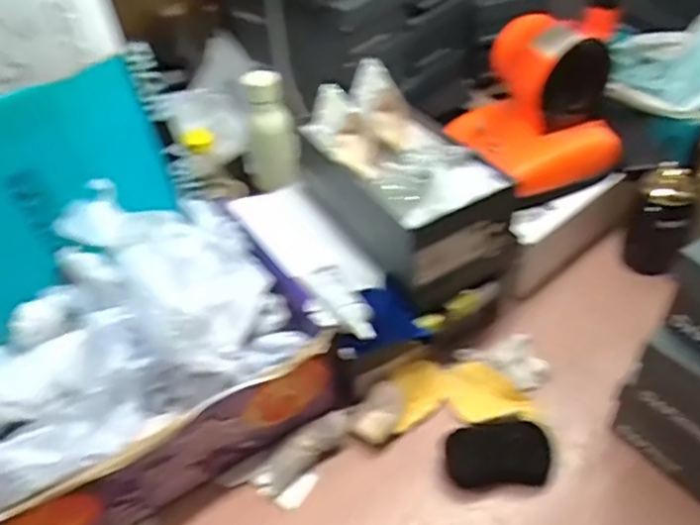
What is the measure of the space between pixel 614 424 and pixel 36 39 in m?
0.76

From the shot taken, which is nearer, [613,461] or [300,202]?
[613,461]

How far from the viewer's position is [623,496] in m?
0.68

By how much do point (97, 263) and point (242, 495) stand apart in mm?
303

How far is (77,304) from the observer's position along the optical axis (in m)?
0.77

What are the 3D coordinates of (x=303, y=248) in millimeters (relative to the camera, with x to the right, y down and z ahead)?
(-64, -20, 891)

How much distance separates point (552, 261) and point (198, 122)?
0.59 metres

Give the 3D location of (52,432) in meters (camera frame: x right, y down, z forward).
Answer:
(-0.283, 0.162, 0.626)

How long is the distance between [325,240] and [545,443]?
1.238ft

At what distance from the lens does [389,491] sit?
28.53 inches

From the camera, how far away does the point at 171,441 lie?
0.65 metres

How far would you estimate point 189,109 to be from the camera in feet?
3.45

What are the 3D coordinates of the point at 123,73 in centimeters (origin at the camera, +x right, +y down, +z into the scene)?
(-25.2, -21.0, 72.7)

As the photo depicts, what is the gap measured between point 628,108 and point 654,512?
0.63m

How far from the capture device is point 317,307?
740 mm

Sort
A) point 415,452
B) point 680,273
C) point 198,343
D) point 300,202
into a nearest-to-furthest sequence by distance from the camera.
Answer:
point 680,273, point 198,343, point 415,452, point 300,202

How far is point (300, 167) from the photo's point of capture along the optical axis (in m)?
0.94

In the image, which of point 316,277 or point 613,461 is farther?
point 316,277

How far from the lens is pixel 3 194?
713mm

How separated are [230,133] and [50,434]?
0.57 meters

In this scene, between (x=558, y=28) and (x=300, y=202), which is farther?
(x=300, y=202)

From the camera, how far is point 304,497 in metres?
0.72

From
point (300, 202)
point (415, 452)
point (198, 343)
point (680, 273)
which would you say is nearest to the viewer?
point (680, 273)
